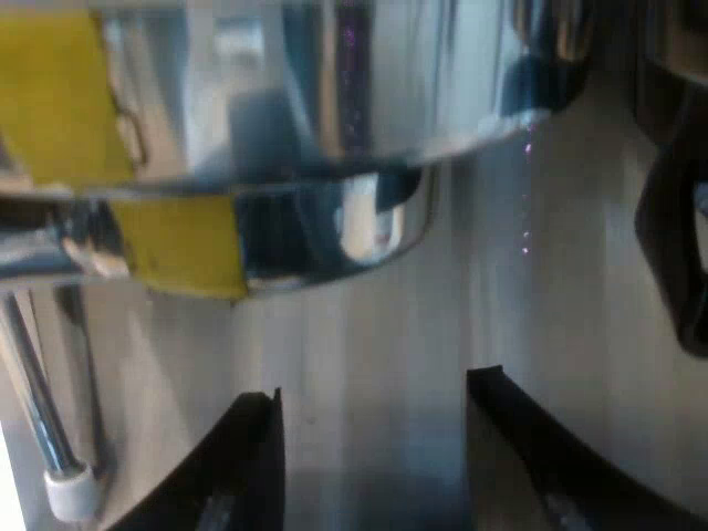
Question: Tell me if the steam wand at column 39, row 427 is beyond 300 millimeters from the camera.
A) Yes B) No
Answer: B

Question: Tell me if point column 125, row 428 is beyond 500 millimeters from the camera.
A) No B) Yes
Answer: A

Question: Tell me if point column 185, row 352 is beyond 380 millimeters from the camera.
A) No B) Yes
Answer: A

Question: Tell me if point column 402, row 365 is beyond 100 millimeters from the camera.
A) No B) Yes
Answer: B

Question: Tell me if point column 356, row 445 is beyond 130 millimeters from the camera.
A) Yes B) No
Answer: A

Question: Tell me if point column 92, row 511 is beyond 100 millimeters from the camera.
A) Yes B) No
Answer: A

